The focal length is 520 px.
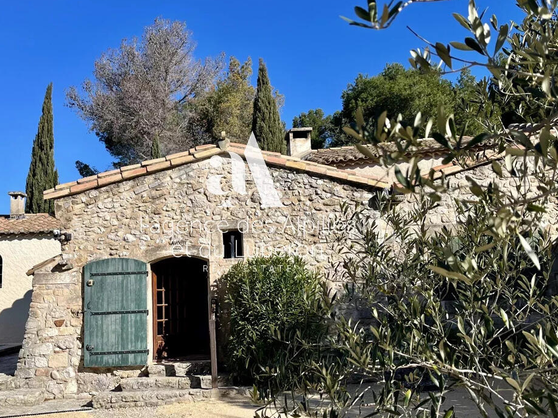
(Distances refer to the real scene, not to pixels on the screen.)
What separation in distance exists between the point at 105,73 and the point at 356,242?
19.7 meters

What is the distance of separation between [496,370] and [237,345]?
5589 millimetres

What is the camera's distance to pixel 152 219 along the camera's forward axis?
26.3ft

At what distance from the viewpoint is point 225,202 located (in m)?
8.10

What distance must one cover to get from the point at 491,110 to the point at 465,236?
655mm

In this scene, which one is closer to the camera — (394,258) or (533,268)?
(394,258)

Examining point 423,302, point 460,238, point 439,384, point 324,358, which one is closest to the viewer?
point 439,384

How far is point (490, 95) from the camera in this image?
2735 mm

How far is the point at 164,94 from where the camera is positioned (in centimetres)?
1980

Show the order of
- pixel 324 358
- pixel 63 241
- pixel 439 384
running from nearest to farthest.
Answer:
pixel 439 384
pixel 324 358
pixel 63 241

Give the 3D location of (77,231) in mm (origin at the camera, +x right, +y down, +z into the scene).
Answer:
(-3167, 354, 7985)

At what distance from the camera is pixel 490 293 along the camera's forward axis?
283 cm

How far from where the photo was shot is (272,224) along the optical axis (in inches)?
319

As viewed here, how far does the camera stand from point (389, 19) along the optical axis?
4.92ft

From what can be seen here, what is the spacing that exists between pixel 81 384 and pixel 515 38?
726 cm

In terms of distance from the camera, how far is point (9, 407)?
7040mm

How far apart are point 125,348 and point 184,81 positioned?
14950mm

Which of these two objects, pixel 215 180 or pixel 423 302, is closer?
pixel 423 302

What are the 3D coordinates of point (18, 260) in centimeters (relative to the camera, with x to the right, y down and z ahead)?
(-729, 145, 1417)

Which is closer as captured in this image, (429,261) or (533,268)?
(429,261)

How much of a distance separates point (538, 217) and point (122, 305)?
22.4 ft

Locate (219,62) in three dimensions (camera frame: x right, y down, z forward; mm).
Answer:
(-2517, -6177, 21775)

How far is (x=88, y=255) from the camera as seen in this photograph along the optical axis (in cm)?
796
